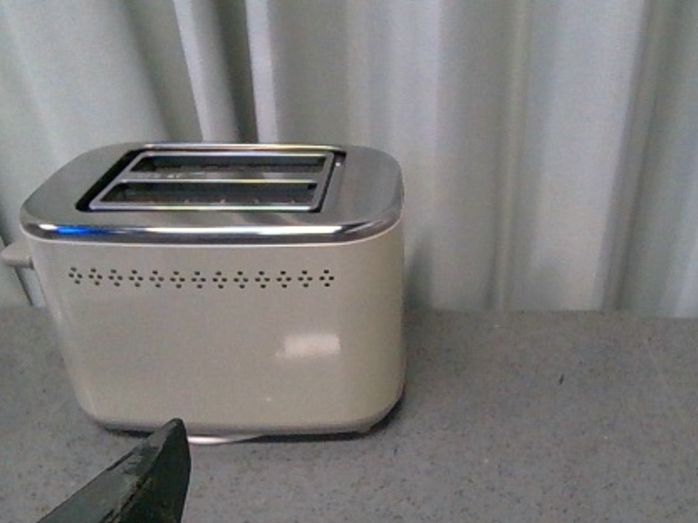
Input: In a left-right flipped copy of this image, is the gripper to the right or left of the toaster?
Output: left
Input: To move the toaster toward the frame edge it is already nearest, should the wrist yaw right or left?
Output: right
